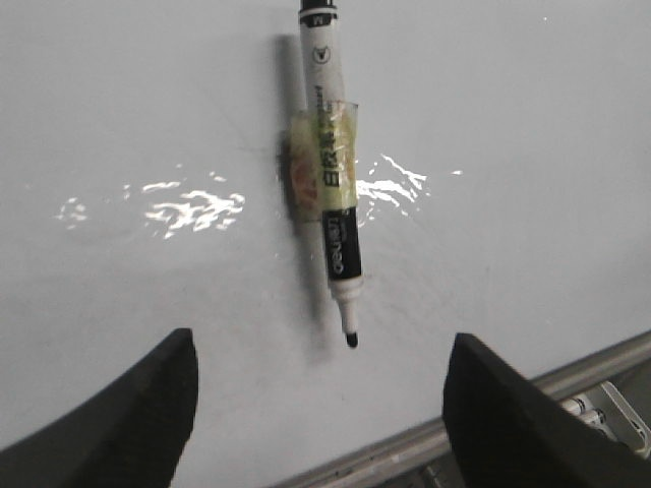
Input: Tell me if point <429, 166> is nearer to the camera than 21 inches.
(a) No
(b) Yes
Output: (b)
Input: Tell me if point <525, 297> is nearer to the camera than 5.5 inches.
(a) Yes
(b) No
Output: (b)
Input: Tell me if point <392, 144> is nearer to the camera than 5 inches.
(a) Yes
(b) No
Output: (b)
